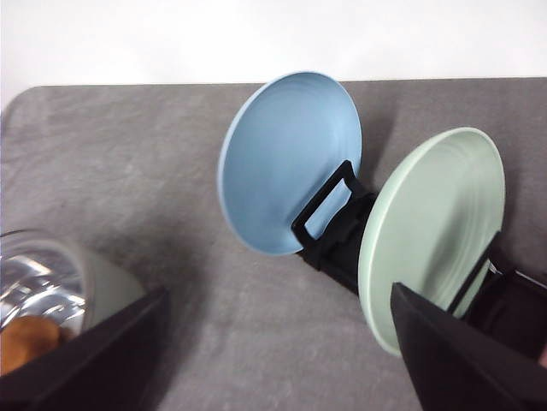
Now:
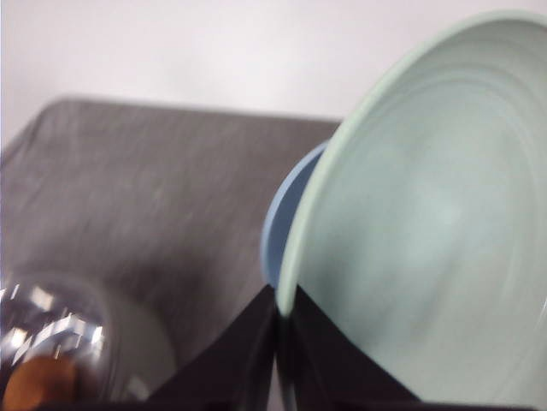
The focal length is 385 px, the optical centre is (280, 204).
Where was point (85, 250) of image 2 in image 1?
[62, 226]
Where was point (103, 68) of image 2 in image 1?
[66, 53]
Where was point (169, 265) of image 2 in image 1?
[144, 230]
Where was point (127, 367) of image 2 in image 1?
[102, 309]
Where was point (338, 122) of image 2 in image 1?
hidden
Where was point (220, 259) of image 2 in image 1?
[191, 220]
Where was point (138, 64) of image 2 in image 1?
[100, 45]
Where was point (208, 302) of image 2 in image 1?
[182, 259]
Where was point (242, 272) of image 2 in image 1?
[213, 229]
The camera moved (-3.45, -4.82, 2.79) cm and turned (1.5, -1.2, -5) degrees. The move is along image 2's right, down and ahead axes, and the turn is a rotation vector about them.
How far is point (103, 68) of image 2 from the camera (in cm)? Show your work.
In image 1: (66, 53)
Lens distortion: small
With the camera's turn undone = (66, 53) rotated by (-1.5, 1.2, 5) degrees = (92, 49)
Parallax in y = 49 - 68 = -19 px
Pixels from centre = 49 - 204 = -155 px
Depth = (focal length * move down - pixels from centre * move ahead) / parallax = (385 * (-4.82) - (-155) * 2.79) / (-19) = (-1855.7 - (-432.45)) / (-19) = -1423.25 / (-19) = 74.9 cm
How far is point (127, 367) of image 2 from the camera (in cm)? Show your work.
In image 1: (102, 309)
Lens distortion: small
With the camera's turn undone = (102, 309) rotated by (-1.5, 1.2, 5) degrees = (102, 303)
Parallax in y = 303 - 367 = -64 px
Pixels from centre = 303 - 204 = 99 px
Depth = (focal length * move down - pixels from centre * move ahead) / parallax = (385 * (-4.82) - 99 * 2.79) / (-64) = (-1855.7 - 276.21) / (-64) = -2131.91 / (-64) = 33.3 cm
